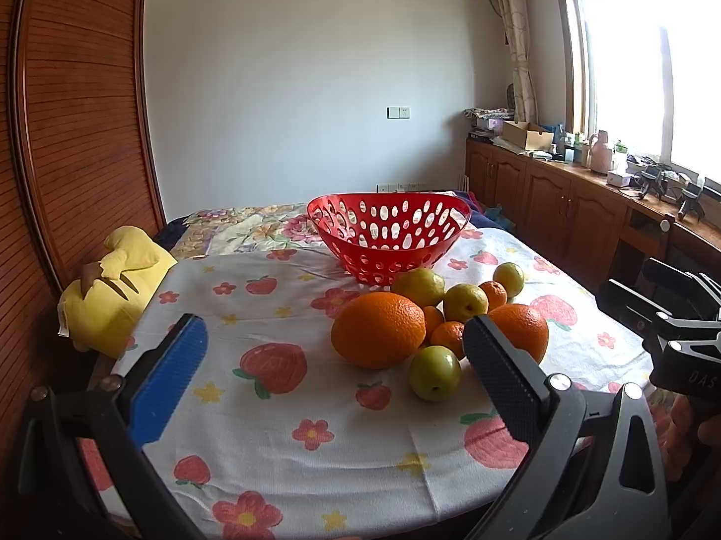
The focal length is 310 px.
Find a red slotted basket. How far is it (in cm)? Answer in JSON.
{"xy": [379, 234], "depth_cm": 54.7}
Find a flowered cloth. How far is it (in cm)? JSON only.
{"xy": [285, 443], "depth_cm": 21.3}
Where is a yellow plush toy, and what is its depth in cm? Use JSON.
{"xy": [100, 308], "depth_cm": 45.6}
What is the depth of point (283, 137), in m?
2.091
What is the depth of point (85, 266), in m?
0.492
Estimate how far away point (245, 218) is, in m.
1.386
